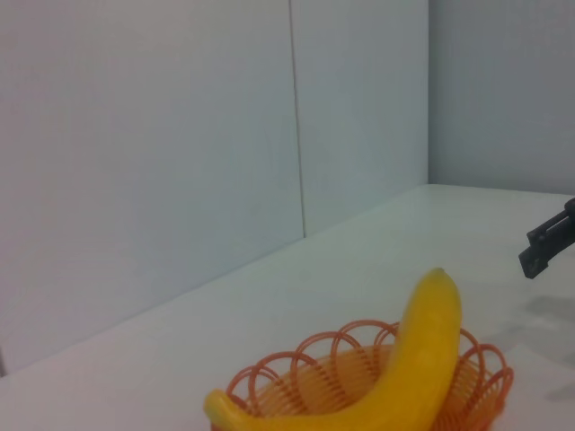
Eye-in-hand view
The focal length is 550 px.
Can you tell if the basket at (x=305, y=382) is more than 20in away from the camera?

No.

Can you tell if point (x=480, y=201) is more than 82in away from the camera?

No.

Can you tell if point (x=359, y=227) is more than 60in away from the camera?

No.

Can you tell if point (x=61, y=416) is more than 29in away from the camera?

No.

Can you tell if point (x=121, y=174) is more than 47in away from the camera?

No.

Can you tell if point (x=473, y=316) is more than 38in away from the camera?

No.

